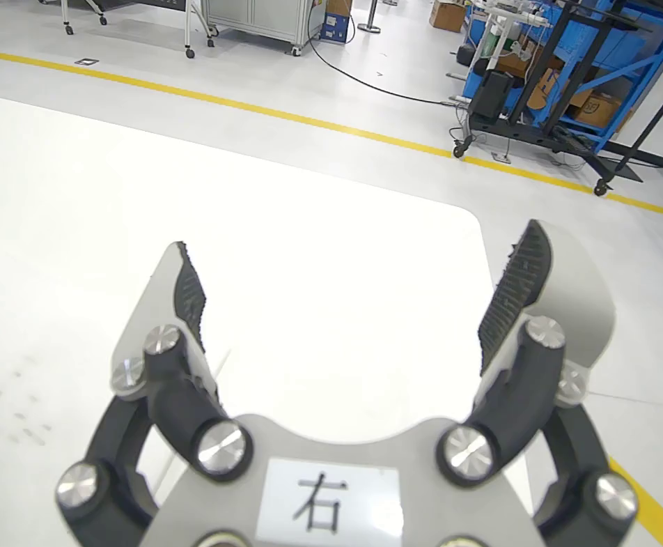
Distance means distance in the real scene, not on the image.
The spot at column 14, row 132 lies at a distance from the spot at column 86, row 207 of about 22 cm.
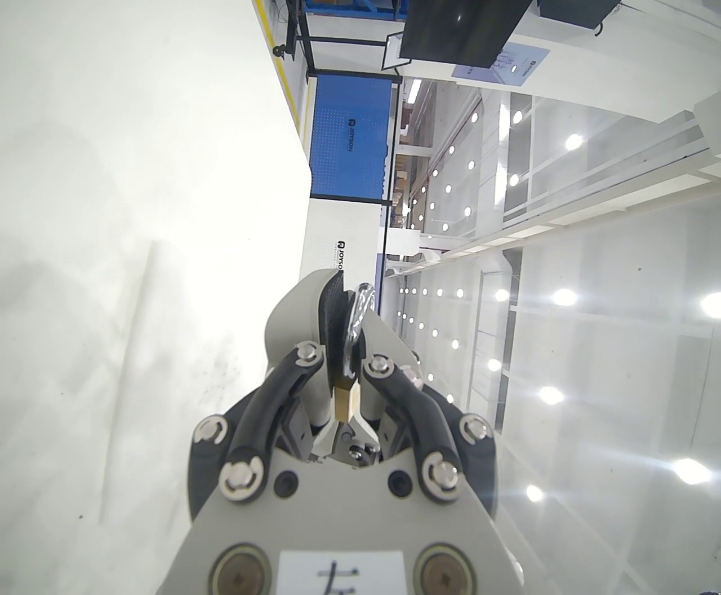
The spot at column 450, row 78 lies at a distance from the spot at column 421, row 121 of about 331 cm.
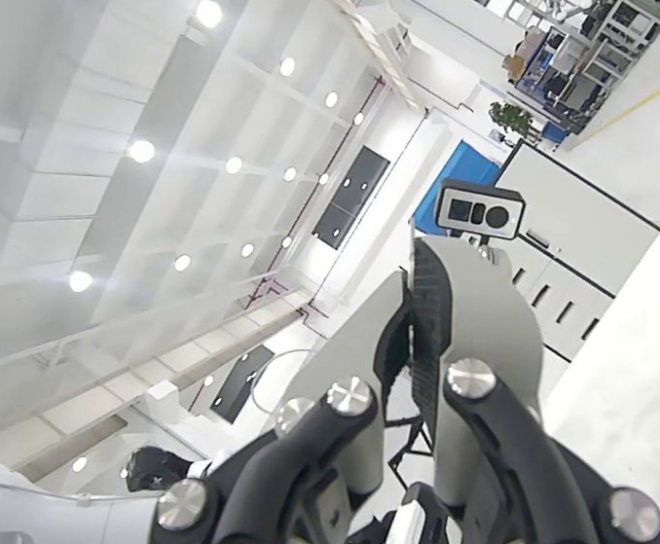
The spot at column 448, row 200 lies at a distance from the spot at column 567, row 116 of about 608 cm.
